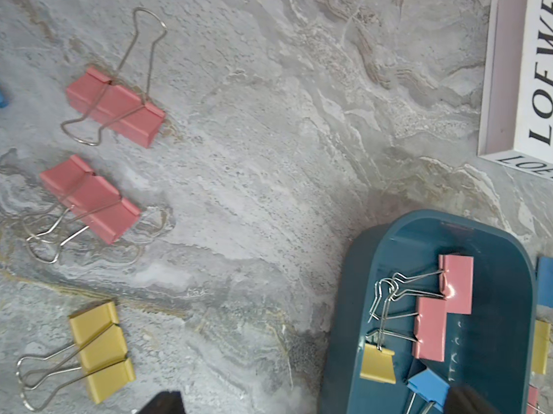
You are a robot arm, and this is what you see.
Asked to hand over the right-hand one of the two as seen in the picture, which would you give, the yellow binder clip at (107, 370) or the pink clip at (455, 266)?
The pink clip.
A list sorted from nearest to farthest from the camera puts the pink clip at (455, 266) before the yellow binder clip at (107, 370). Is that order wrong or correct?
Wrong.
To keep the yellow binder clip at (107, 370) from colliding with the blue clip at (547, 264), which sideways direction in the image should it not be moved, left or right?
Right.
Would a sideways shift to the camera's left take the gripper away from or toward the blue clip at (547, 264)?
Away from.
